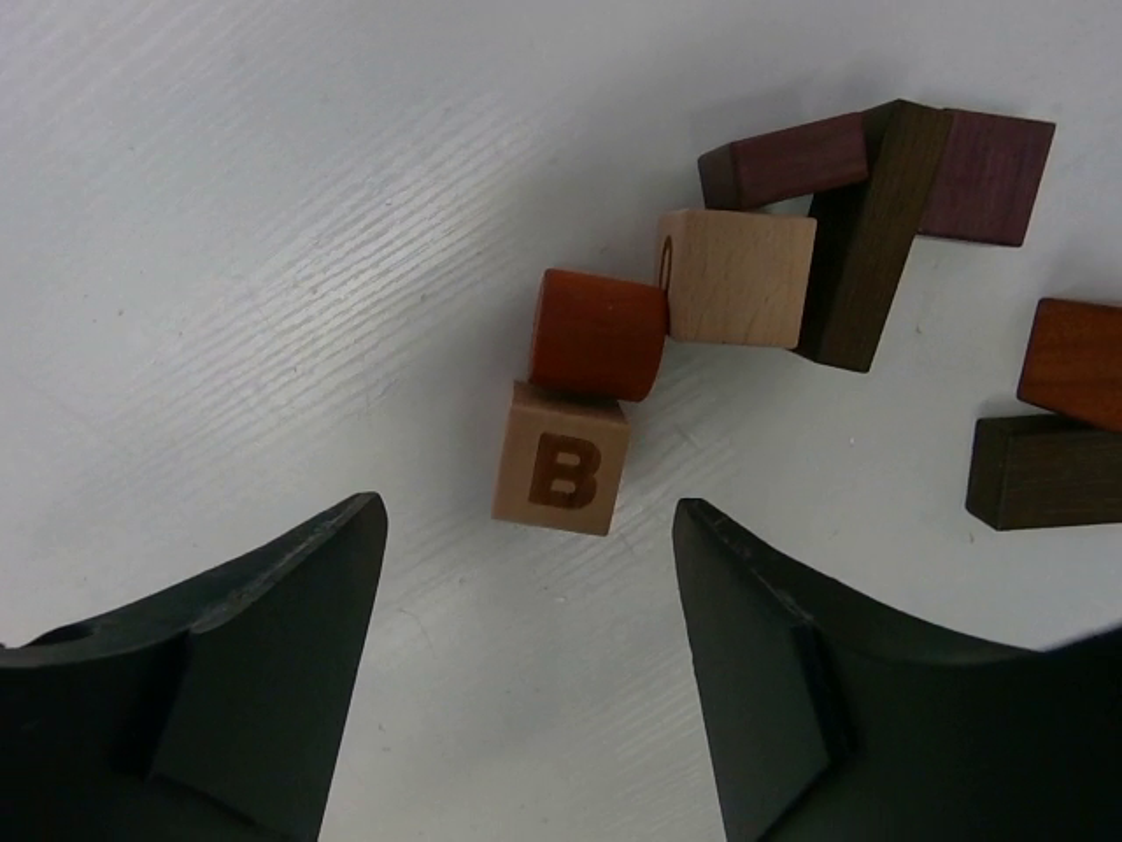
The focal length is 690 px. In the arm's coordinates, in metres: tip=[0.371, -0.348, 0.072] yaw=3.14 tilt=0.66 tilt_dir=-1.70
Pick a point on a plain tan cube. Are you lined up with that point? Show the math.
Plain tan cube: at (738, 276)
Spot straight below the gripper: (524, 486)
Error right in the image ≈ 0.048 m
Error up in the image ≈ 0.050 m
Image right, in the arm's axes = (cos(yaw), sin(yaw)) = (cos(3.14), sin(3.14)) = (-1.000, 0.002)
Image up, in the arm's axes = (-sin(yaw), cos(yaw)) = (-0.002, -1.000)
Move = error right * image right + error up * image up = 0.048 * (-1.000, 0.002) + 0.050 * (-0.002, -1.000) = (-0.048, -0.050) m
Target = tip + move = (0.371, -0.348) + (-0.048, -0.050) = (0.323, -0.398) m
Length of the move = sqrt((-0.048)^2 + (-0.050)^2) = 0.069 m
Lined up (within 0.02 m)? 0.069 >= 0.02, so no
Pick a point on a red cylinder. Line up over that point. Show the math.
Red cylinder: at (600, 334)
Spot straight below the gripper: (524, 486)
Error right in the image ≈ 0.017 m
Error up in the image ≈ 0.036 m
Image right, in the arm's axes = (cos(yaw), sin(yaw)) = (cos(3.14), sin(3.14)) = (-1.000, 0.002)
Image up, in the arm's axes = (-sin(yaw), cos(yaw)) = (-0.002, -1.000)
Move = error right * image right + error up * image up = 0.017 * (-1.000, 0.002) + 0.036 * (-0.002, -1.000) = (-0.017, -0.036) m
Target = tip + move = (0.371, -0.348) + (-0.017, -0.036) = (0.354, -0.384) m
Length of the move = sqrt((-0.017)^2 + (-0.036)^2) = 0.040 m
Lined up before the move (within 0.02 m)? 0.040 >= 0.02, so no
